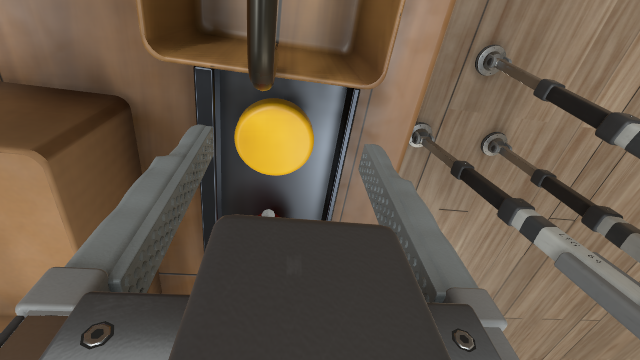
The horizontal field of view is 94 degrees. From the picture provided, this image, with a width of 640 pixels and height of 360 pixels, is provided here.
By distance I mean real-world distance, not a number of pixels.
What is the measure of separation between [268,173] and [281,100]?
52mm

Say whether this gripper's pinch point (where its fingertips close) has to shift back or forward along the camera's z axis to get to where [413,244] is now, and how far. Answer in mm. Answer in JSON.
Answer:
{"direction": "back", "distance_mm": 66}

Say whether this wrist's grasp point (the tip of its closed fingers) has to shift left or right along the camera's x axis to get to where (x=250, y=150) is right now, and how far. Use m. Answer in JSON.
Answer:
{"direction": "left", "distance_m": 0.031}

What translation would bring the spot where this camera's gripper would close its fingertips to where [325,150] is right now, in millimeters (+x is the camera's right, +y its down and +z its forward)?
(21, -7, 83)

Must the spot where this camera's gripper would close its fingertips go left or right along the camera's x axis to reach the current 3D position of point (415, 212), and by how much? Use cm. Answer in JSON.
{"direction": "right", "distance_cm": 5.3}

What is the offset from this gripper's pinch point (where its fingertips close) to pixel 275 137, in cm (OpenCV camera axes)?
(-1.3, -1.1, 3.5)

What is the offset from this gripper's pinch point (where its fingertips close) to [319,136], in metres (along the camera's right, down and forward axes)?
(0.016, -0.018, 0.076)

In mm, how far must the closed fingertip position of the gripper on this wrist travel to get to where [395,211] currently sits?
74

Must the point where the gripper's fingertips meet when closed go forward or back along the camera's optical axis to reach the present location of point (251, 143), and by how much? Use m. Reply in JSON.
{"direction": "forward", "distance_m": 0.036}

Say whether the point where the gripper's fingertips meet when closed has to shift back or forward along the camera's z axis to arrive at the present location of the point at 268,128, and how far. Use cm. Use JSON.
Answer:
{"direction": "forward", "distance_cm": 3.1}

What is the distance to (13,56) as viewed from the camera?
0.716ft

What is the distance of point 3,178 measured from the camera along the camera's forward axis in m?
0.263

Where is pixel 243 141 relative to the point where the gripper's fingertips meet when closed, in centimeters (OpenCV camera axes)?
(-3.4, -0.9, 3.5)

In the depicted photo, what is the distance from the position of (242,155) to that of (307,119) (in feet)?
0.167

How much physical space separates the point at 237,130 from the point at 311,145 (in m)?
0.050

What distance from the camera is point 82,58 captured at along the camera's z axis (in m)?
0.222

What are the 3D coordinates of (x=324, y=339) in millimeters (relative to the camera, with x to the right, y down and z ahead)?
(1, 18, 33)

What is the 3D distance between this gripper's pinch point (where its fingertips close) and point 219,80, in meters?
0.087

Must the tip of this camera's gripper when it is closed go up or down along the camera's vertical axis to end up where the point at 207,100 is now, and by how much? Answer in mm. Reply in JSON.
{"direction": "up", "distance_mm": 36}

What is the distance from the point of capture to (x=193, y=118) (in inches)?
9.94
